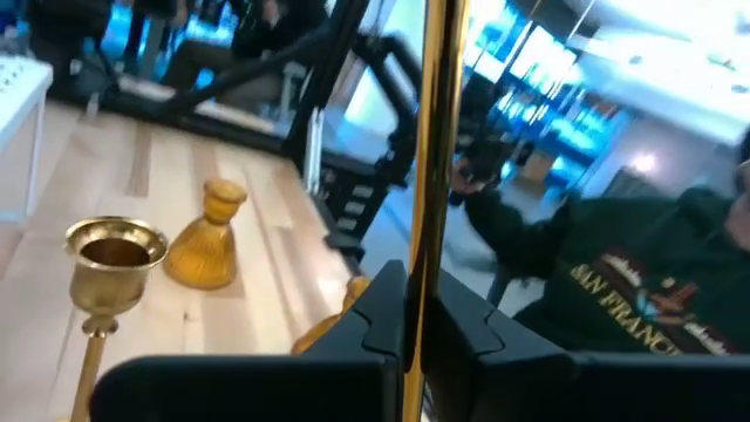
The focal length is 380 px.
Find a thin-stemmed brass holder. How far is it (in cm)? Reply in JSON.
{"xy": [115, 245], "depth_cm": 15.3}
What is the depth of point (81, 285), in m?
0.144
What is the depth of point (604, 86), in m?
3.716
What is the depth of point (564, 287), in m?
0.666
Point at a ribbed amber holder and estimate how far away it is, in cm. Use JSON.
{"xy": [202, 257], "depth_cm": 38.7}
